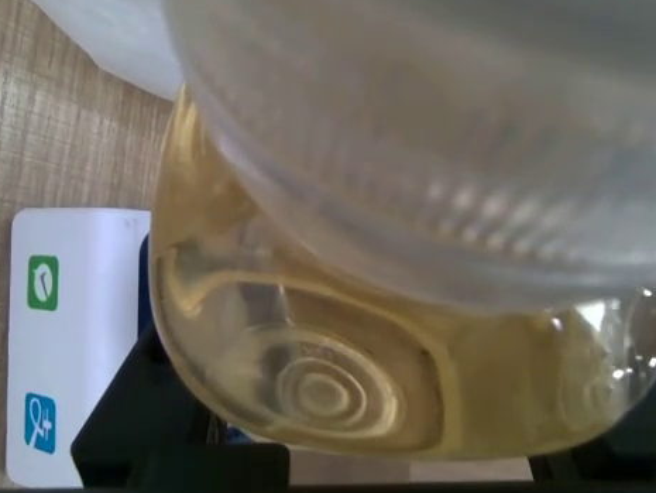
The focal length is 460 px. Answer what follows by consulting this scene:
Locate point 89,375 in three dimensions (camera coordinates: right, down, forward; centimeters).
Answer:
(-7.0, 3.8, 13.3)

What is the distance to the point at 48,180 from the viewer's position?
0.17 m

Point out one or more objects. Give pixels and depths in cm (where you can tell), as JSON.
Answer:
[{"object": "scanner", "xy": [65, 345], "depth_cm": 13.7}, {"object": "bottle", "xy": [433, 276]}]

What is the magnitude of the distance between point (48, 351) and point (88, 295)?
0.081 feet

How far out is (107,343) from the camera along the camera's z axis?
13.2 centimetres

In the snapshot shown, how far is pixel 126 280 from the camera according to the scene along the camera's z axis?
134mm

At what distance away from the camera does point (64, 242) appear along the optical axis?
140 millimetres

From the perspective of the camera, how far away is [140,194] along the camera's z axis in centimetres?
20.0

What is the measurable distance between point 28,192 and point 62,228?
3.4cm

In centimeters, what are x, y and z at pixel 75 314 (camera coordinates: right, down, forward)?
(-7.6, 2.0, 13.6)

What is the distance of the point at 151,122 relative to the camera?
204 mm

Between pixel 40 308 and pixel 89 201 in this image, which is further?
pixel 89 201

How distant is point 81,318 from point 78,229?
27 mm

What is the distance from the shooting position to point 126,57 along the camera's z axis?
0.16 meters

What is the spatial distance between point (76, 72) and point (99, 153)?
0.03 meters

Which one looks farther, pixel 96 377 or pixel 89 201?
pixel 89 201

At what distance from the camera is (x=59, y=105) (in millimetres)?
170
